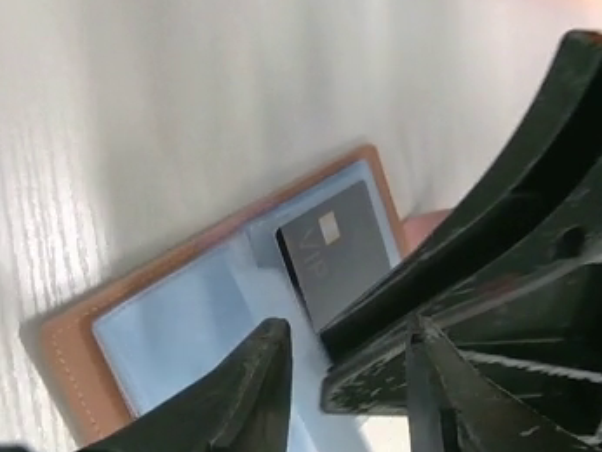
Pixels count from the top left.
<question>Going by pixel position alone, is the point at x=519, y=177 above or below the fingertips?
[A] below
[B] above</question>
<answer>[B] above</answer>
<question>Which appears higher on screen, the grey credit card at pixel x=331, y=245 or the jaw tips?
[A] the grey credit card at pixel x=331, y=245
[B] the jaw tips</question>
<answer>[A] the grey credit card at pixel x=331, y=245</answer>
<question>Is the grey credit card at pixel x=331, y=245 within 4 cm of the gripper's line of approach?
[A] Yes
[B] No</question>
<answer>[B] No</answer>
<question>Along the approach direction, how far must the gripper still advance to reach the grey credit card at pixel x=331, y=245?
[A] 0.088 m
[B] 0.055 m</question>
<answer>[A] 0.088 m</answer>
